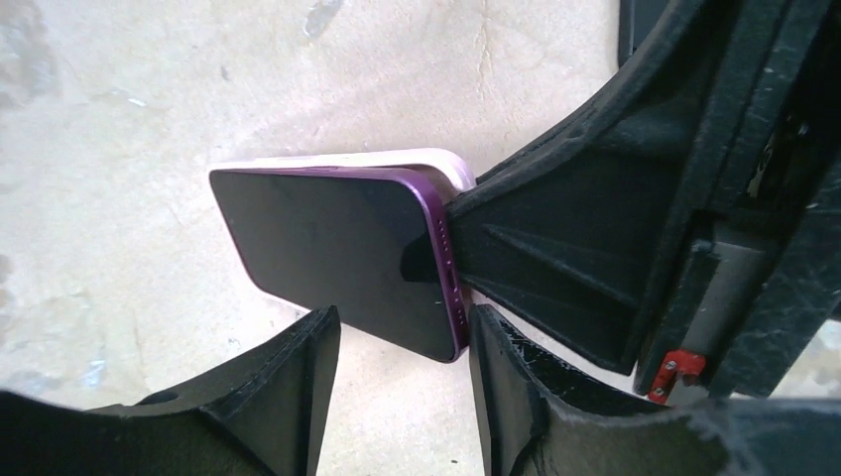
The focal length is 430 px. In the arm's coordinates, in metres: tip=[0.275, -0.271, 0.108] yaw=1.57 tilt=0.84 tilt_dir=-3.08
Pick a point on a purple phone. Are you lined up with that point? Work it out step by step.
Purple phone: at (337, 228)
Where the gripper would land if it went straight down: (405, 313)
Gap right in the picture: about -0.025 m
Gap up in the picture: about 0.030 m
Picture right, in the arm's axes = (cos(yaw), sin(yaw)) = (cos(1.57), sin(1.57)) = (0.001, 1.000)
Picture up, in the arm's axes = (-sin(yaw), cos(yaw)) = (-1.000, 0.001)
Move = gap right * picture right + gap up * picture up = -0.025 * (0.001, 1.000) + 0.030 * (-1.000, 0.001) = (-0.030, -0.025) m
Goal = tip + move = (0.275, -0.271) + (-0.030, -0.025) = (0.245, -0.296) m
Length of the move = sqrt((-0.030)^2 + (-0.025)^2) = 0.039 m
Lined up (within 0.02 m)? 0.039 >= 0.02, so no
